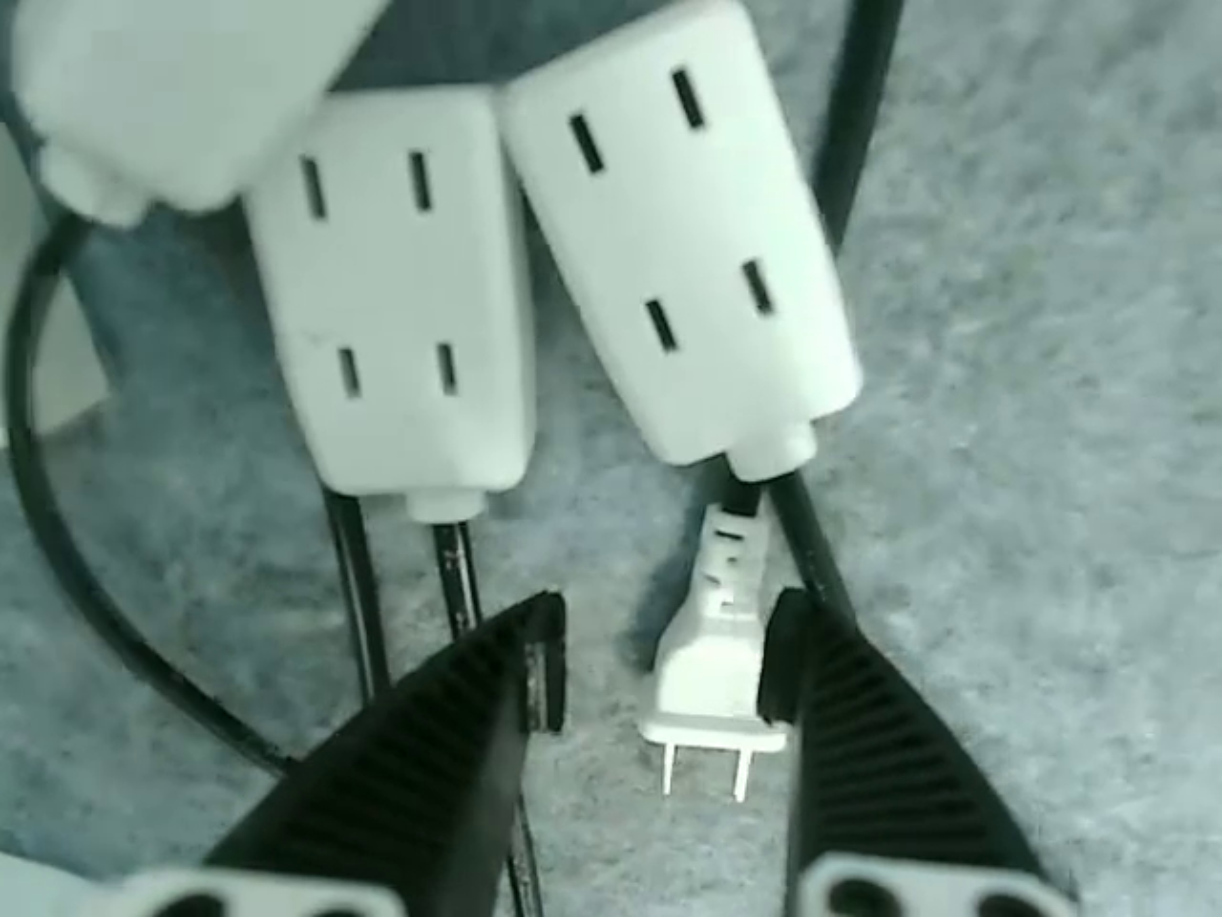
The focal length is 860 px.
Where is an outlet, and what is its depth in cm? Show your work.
Location: (678, 230)
Edge pixels: (571, 296), (818, 206)
Span in the image = √((818 - 571)² + (296 - 206)²) = 263 px
True span ≈ 3.0 cm
Distance from the camera = focal length · true span / span in the image = 860 · 3.0 / 263 = 9.8 cm
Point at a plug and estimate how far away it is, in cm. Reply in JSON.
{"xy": [716, 669], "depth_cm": 13.4}
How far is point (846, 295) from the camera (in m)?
0.119
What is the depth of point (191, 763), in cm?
15.2
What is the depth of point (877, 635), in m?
0.141
